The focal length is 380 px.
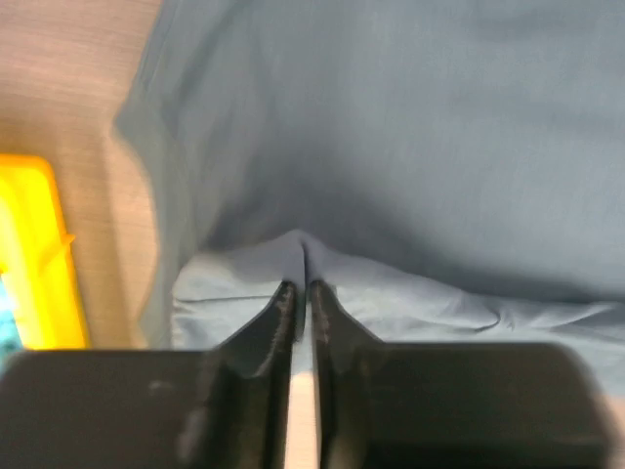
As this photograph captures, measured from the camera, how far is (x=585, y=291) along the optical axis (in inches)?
11.49

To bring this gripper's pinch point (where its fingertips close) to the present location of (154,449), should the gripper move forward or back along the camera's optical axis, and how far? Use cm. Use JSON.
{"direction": "back", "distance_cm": 11.8}

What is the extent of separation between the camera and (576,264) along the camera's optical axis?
28.3cm

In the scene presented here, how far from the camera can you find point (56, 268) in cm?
23.4

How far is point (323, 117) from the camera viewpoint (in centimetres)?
22.9

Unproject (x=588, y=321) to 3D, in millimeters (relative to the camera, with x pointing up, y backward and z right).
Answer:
(-66, -292, 212)

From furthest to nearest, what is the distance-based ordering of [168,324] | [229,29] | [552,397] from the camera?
1. [168,324]
2. [229,29]
3. [552,397]

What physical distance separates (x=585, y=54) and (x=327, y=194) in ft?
0.558

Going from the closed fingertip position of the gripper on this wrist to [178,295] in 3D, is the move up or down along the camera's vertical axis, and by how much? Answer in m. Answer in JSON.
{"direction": "down", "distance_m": 0.023}

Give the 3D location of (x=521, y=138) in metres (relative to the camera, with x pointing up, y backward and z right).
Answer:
(0.062, -0.241, 0.132)

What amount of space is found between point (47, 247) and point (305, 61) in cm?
18.4

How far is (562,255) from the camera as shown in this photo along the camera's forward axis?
281mm

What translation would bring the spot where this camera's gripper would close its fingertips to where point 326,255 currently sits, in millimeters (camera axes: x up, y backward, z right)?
(5, -119, 13)

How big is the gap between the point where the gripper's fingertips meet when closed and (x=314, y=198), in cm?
11.2

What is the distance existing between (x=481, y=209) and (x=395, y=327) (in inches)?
4.09

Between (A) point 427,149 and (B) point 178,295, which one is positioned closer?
(A) point 427,149

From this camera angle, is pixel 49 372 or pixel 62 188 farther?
pixel 62 188

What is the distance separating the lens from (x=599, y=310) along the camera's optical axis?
290mm

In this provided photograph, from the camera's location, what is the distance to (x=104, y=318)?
0.954 feet

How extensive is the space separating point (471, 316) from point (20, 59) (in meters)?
0.323

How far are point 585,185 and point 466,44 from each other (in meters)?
0.131

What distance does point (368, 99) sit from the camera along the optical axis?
0.226 metres

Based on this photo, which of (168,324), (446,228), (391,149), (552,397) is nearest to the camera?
(552,397)

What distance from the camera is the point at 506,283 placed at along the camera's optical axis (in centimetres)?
28.9

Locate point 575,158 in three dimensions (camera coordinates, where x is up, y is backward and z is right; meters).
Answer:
(0.051, -0.249, 0.172)

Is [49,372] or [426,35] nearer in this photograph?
[49,372]

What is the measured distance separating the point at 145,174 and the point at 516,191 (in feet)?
0.799
